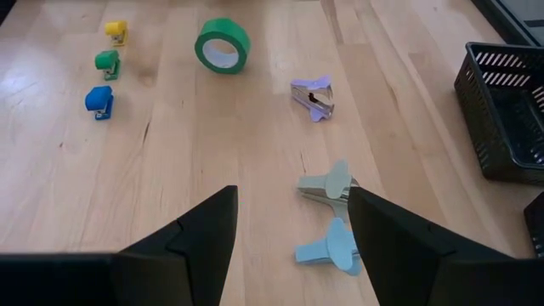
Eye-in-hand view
[request] Homework: in the wrist camera image, how far above or below the gripper axis is the black basket @ (499, 82) in cm?
[reply] 2.0 cm up
[request] What lateral correction lines the TCP up with the green tape roll @ (219, 29) in cm?
[reply] 6.6 cm to the left
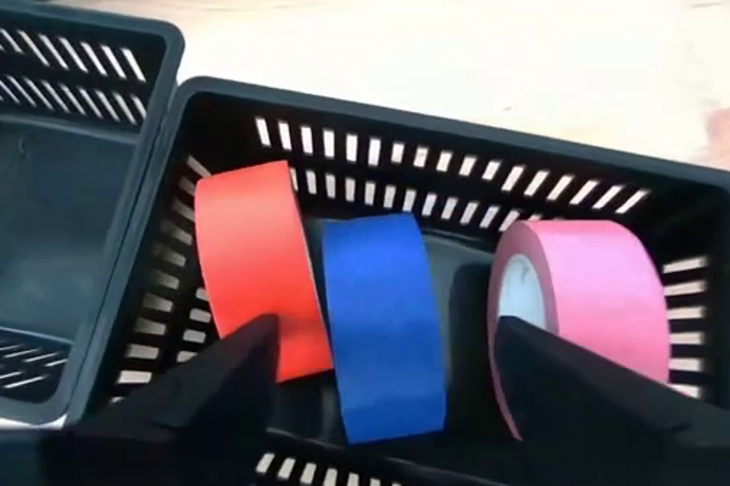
[request] Homework: in the wrist camera image, how far above or below the gripper axis is the orange roll @ (253, 253) in cm?
[reply] 1.8 cm up
[request] What lateral correction lines the TCP up with the orange roll @ (253, 253) in cm?
[reply] 3.3 cm to the left
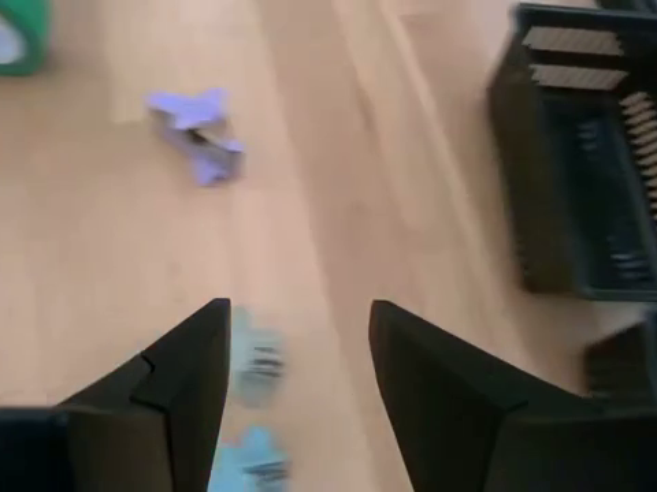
[request] Homework: in the wrist camera image, how far above or below the gripper axis is the black basket @ (643, 364) in cm?
[reply] 5.2 cm down
[request] What lateral correction lines the TCP up with the black basket @ (643, 364) in cm?
[reply] 14.4 cm to the right
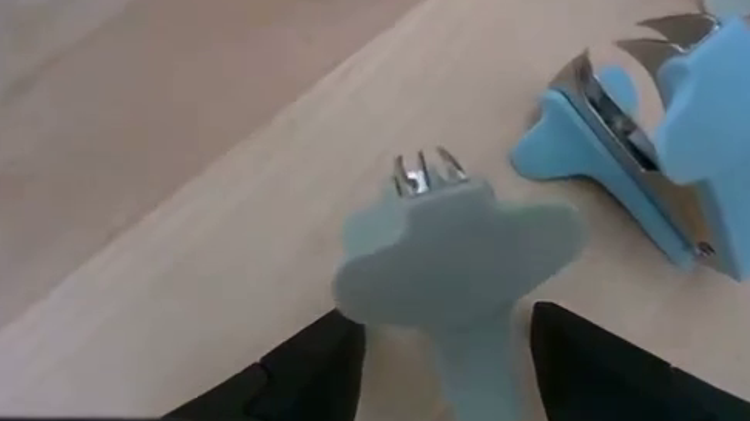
[request] Homework: in the wrist camera image, how far above or below the gripper axis is the brighter blue staple remover @ (689, 178) in cm?
[reply] 3.7 cm up
[request] What lateral correction lines the TCP up with the brighter blue staple remover @ (689, 178) in cm?
[reply] 3.6 cm to the right
